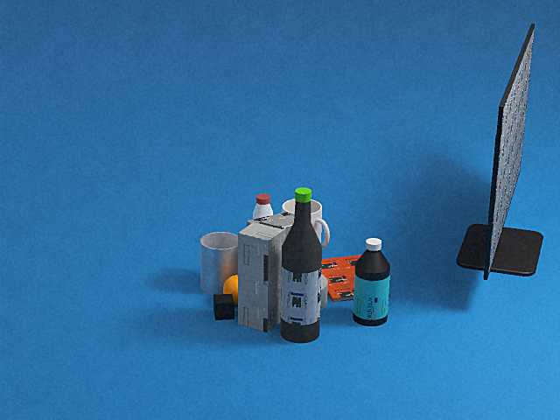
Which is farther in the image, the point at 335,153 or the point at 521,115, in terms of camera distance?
the point at 335,153

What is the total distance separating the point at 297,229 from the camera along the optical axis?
2316 mm

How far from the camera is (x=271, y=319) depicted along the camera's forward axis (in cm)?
242.8

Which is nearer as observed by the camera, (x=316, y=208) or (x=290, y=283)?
(x=290, y=283)

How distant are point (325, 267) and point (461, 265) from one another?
0.963 ft

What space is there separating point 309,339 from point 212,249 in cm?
28.6

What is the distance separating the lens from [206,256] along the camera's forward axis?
253.5cm

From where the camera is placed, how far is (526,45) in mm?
2691

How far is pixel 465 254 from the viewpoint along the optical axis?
8.955ft

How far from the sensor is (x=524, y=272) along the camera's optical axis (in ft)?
8.708

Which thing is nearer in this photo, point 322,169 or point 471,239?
point 471,239

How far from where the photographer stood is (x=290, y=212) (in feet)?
9.068

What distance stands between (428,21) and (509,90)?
208.6 cm

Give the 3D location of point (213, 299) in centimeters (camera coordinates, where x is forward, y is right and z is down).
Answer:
(248.1, -13.1, 17.8)

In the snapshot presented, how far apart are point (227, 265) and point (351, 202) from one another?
55.6 centimetres

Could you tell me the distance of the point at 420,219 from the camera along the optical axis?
2.917 metres

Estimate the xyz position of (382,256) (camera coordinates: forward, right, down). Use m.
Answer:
(2.420, 0.199, 0.090)
